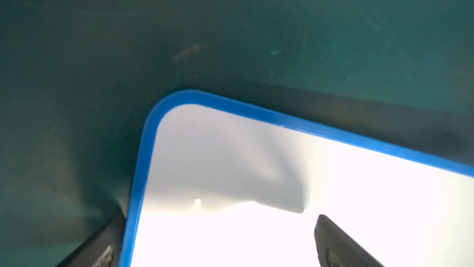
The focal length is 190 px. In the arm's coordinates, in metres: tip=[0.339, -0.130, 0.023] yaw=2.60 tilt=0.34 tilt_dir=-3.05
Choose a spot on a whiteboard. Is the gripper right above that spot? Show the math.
Whiteboard: pixel (242, 170)
Going straight down, the gripper lands at: (219, 215)
Gap right in the picture ≈ 0.012 m
Gap up in the picture ≈ 0.021 m
Picture right, in the arm's axes = (cos(yaw), sin(yaw)) = (cos(2.60), sin(2.60)) = (-0.857, 0.516)
Picture up, in the arm's axes = (-sin(yaw), cos(yaw)) = (-0.516, -0.857)
Move = gap right * picture right + gap up * picture up = 0.012 * (-0.857, 0.516) + 0.021 * (-0.516, -0.857) = (-0.021, -0.012) m
Goal = tip + move = (0.339, -0.130) + (-0.021, -0.012) = (0.318, -0.142) m
Distance to move = sqrt((-0.021)^2 + (-0.012)^2) = 0.024 m
Lined up (within 0.02 m)? 0.024 >= 0.02, so no
